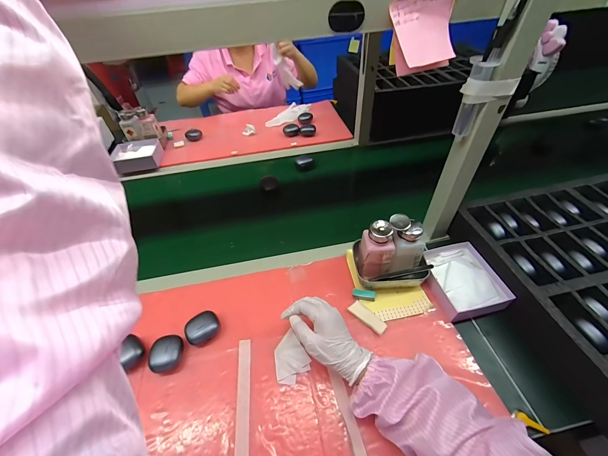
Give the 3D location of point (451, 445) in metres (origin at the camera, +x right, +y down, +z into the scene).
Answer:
(0.169, 0.250, 0.306)

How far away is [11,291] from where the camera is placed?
0.364 ft

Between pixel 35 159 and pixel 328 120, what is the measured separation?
97.9cm

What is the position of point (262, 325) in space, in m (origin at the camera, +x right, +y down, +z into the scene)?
(-0.075, 0.178, 0.486)

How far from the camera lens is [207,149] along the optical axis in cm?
92.5

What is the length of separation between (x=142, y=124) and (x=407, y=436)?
3.518ft

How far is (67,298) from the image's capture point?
125mm

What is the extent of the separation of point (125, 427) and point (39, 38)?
21.7 cm

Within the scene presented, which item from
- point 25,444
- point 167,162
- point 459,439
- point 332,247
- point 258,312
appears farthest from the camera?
point 167,162

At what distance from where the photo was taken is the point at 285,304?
20.25 inches

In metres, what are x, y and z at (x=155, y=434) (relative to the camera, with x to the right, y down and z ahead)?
(-0.214, 0.299, 0.385)

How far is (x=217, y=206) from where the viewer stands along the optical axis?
79.9 cm

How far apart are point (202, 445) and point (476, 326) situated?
18.85 inches

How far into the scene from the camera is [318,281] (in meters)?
0.54

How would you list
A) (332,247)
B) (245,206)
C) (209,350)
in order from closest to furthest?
(209,350) < (332,247) < (245,206)

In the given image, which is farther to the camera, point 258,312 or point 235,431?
point 258,312

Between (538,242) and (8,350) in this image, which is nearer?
(8,350)

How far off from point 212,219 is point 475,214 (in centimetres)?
68.4

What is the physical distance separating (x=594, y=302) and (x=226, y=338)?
1.981ft

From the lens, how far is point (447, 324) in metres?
0.47

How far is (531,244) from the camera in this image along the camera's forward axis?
496 millimetres

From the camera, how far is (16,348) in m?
0.10

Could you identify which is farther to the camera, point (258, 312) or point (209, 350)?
point (258, 312)
